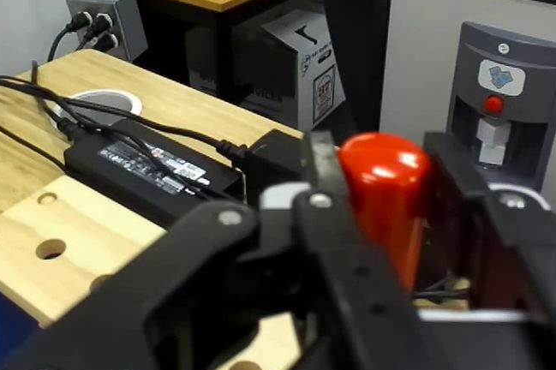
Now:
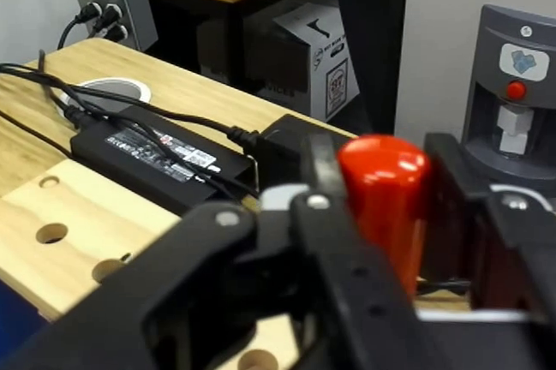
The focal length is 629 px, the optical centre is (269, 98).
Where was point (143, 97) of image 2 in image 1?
[134, 109]
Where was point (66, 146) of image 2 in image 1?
[60, 158]
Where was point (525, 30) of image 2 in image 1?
[503, 47]
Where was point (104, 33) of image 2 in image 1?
[94, 42]
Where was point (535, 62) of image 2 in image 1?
[512, 78]
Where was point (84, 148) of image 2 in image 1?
[78, 161]
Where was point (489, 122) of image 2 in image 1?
[469, 134]
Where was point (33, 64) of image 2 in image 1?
[26, 76]
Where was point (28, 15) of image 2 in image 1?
[19, 23]
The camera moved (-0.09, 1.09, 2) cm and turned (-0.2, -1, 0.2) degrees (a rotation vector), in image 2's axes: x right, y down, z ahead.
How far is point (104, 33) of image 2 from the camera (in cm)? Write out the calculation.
In image 1: (94, 42)
Lens distortion: small
Without the rotation = (94, 42) rotated by (0.2, 1, -0.2) degrees = (106, 41)
Shift in y = 41 − 33 = 8 px, too small to triangulate
Depth ≈ 104.7 cm
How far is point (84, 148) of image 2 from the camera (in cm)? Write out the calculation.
In image 1: (78, 161)
Lens distortion: small
Without the rotation = (78, 161) rotated by (0.2, 1, -0.2) degrees = (90, 159)
Shift in y = 159 − 148 = 11 px
Pixels from centre = 159 − 98 = 61 px
Depth = (focal length × move down − pixels from centre × move ahead) / shift = (629 × 1.09 − 61 × 2) / 11 = (685.61 − 122) / 11 = 563.61 / 11 = 51.2 cm
